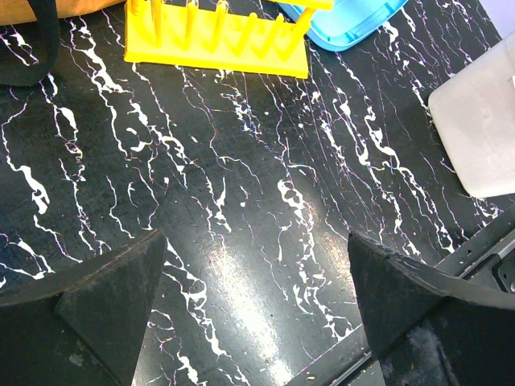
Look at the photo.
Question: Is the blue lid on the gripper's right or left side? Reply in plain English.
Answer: Right.

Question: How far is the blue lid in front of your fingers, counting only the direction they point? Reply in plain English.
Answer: The blue lid: 42.3 cm.

